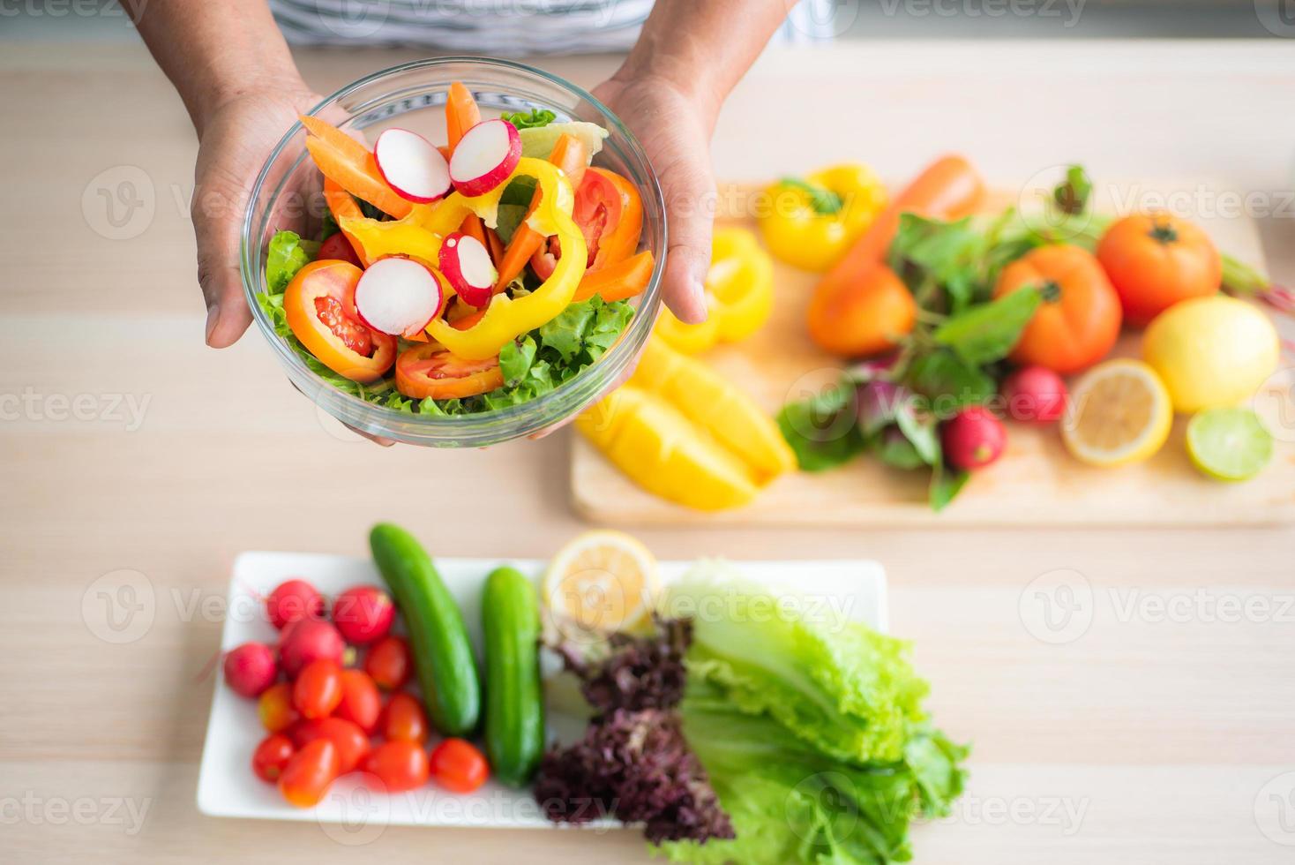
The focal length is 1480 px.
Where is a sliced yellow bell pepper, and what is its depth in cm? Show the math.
Pixel: (688, 434)
Edge pixels: (605, 398), (789, 470)
Apparent size = √((789 − 605)² + (470 − 398)²) = 198 px
Physical size ≈ 11.3 cm
Distance from the camera = focal length × physical size / apparent size = 1480 × 11.3 / 198 = 84.5 cm
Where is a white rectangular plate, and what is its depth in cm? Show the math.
Pixel: (462, 579)
Edge pixels: (204, 745), (882, 579)
Apparent size = √((882 − 204)² + (745 − 579)²) = 698 px
Physical size ≈ 36.9 cm
Distance from the camera = focal length × physical size / apparent size = 1480 × 36.9 / 698 = 78.2 cm
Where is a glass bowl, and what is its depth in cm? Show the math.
Pixel: (423, 116)
Edge pixels: (357, 80), (556, 422)
Apparent size = √((556 − 357)² + (422 − 80)²) = 396 px
Physical size ≈ 17.7 cm
Distance from the camera = focal length × physical size / apparent size = 1480 × 17.7 / 396 = 66.2 cm
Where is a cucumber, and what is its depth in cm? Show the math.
Pixel: (513, 676)
Edge pixels: (508, 567), (515, 785)
Apparent size = √((515 − 508)² + (785 − 567)²) = 218 px
Physical size ≈ 11.5 cm
Distance from the camera = focal length × physical size / apparent size = 1480 × 11.5 / 218 = 78.1 cm
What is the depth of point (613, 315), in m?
0.625
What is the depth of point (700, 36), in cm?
75.8
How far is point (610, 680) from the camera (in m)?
0.767
